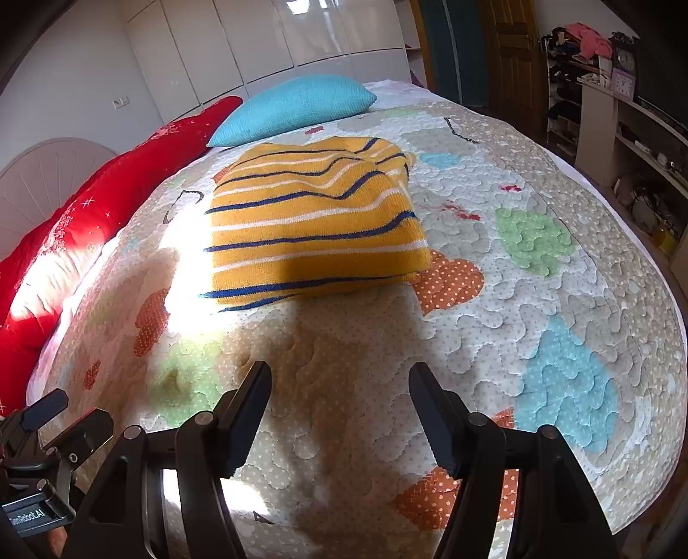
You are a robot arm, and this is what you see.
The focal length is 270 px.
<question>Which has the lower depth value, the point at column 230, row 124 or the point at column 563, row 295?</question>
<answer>point at column 563, row 295</answer>
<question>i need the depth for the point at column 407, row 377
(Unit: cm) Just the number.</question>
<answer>14.4</answer>
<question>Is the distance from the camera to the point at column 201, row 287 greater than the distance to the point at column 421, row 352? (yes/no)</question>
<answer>yes</answer>
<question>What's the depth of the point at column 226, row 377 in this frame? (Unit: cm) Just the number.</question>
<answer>16.9</answer>
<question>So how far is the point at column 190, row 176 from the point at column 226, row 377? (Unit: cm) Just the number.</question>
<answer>58.8</answer>
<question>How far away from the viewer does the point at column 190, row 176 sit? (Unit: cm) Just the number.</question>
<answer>53.2</answer>
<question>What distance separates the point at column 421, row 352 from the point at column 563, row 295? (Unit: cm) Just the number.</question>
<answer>12.0</answer>
